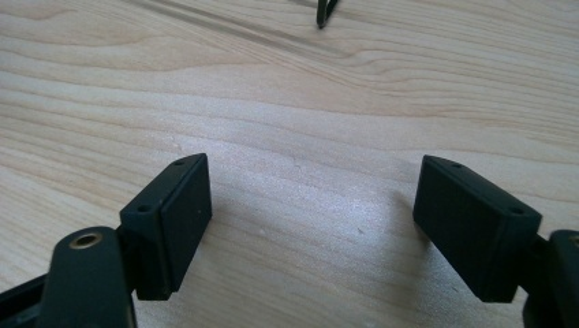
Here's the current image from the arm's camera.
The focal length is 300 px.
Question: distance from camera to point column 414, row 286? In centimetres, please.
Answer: 9.4 cm

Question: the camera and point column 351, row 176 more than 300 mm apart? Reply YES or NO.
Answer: NO

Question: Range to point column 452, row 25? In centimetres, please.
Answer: 15.0 cm

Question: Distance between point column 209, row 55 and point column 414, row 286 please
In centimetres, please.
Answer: 12.7 cm

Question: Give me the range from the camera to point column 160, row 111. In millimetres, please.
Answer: 124 mm

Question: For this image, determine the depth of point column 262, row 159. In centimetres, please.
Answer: 11.4 cm

